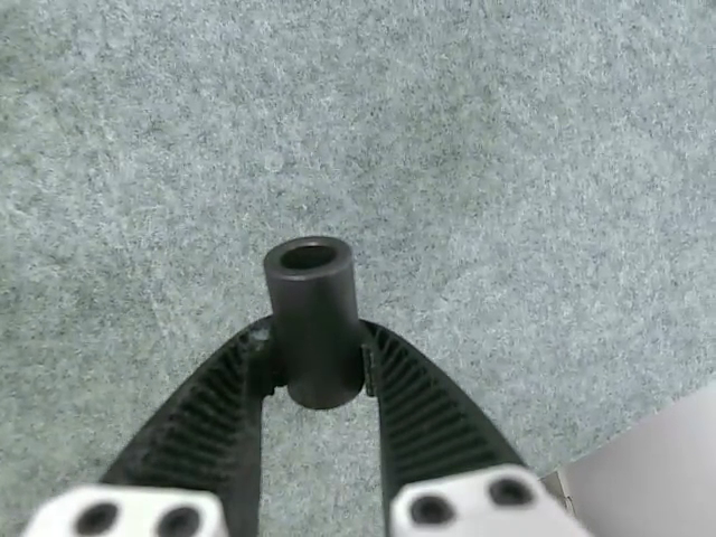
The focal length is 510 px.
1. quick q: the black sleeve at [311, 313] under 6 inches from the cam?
Yes.
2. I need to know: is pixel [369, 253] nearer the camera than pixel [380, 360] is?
No.
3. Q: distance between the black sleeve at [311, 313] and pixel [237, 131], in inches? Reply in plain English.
The distance separating the black sleeve at [311, 313] and pixel [237, 131] is roughly 6.4 inches.
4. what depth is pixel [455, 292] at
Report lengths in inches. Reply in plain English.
From the viewpoint of this photo, pixel [455, 292] is 11.5 inches away.
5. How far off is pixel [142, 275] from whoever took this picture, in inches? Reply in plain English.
The depth of pixel [142, 275] is 9.4 inches.
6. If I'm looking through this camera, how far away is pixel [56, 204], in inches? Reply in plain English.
Pixel [56, 204] is at a depth of 9.0 inches.
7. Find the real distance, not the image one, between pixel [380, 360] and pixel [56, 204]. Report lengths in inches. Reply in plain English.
The vector from pixel [380, 360] to pixel [56, 204] has a length of 7.2 inches.
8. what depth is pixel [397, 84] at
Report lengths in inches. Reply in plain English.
As far as I can tell, pixel [397, 84] is 10.8 inches from the camera.
